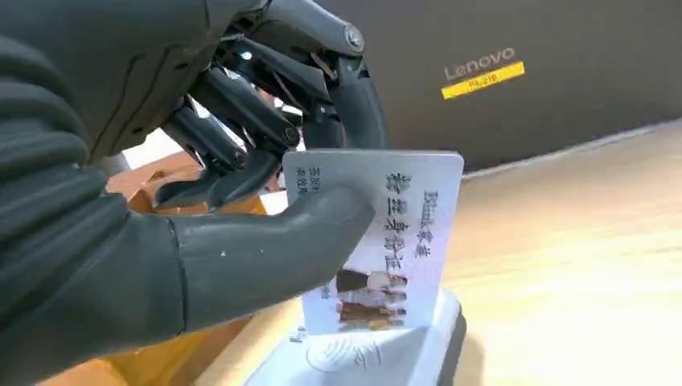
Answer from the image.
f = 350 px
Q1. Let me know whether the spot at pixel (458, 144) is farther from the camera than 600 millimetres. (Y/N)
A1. N

